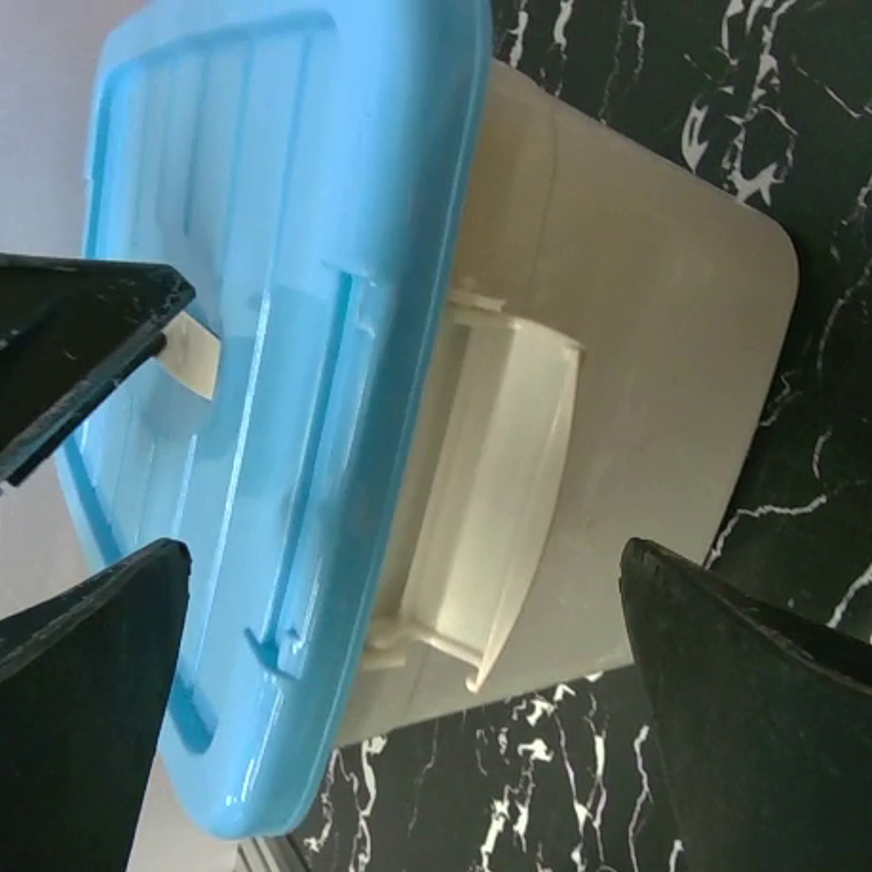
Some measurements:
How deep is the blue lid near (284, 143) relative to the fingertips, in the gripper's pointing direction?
around 3.5 in
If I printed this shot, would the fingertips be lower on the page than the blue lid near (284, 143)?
yes
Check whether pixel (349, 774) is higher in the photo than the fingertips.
no
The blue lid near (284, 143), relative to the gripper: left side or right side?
left
